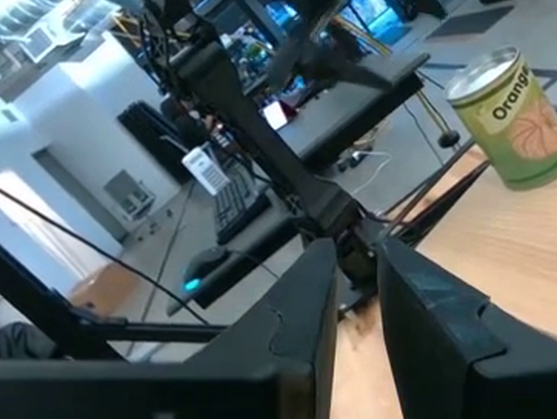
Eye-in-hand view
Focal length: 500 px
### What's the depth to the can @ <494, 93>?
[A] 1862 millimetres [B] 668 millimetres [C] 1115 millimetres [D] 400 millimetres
D

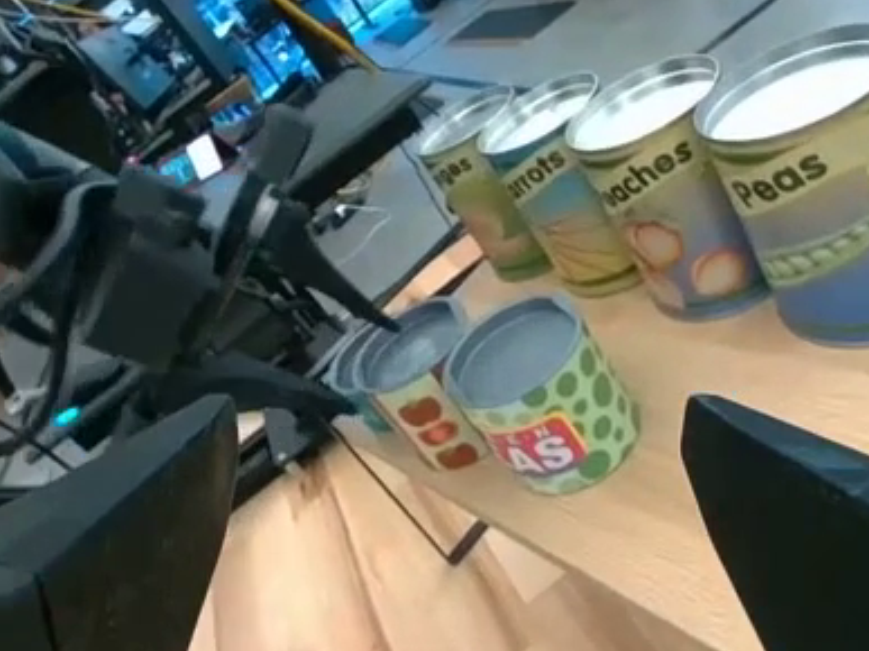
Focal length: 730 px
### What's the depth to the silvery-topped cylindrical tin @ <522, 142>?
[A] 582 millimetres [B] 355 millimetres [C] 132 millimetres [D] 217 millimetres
B

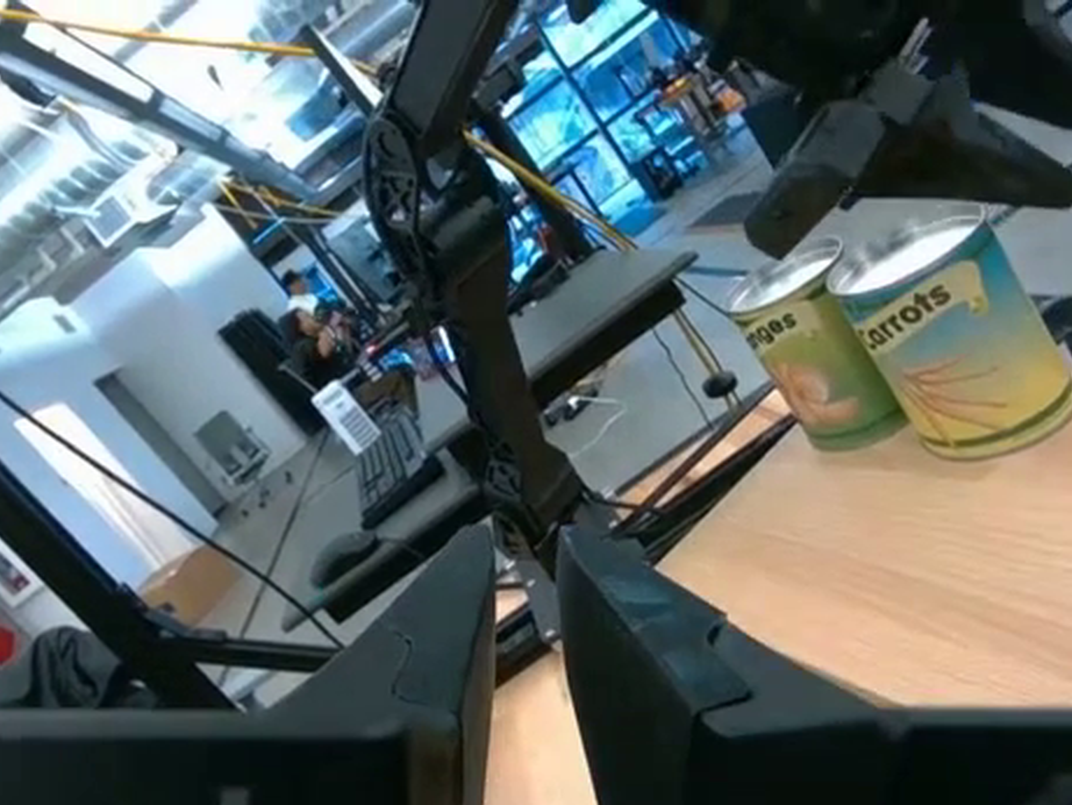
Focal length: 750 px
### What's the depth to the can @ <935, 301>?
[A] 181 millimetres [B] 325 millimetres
B

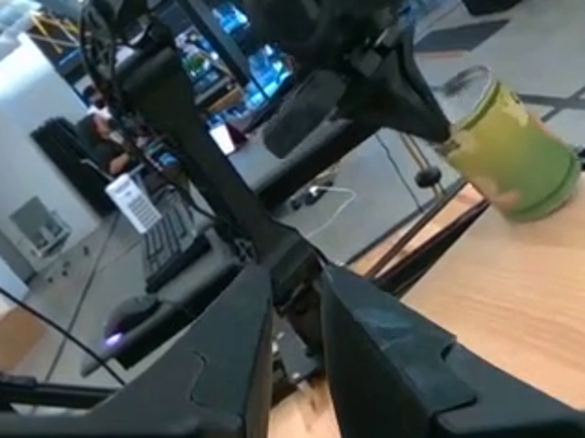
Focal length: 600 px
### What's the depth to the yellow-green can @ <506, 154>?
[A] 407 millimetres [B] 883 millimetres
A

